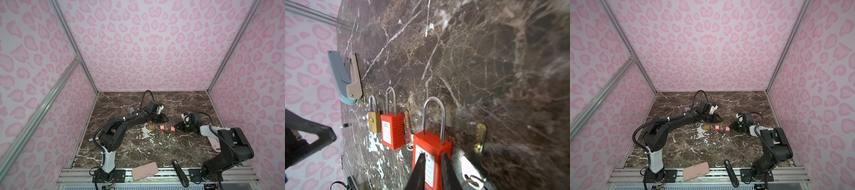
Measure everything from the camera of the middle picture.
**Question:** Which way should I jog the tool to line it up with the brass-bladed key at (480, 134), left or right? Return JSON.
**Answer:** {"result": "right"}

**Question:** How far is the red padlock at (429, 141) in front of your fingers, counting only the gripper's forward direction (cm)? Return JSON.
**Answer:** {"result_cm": 1.5}

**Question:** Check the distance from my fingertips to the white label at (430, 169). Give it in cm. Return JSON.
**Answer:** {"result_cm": 1.7}

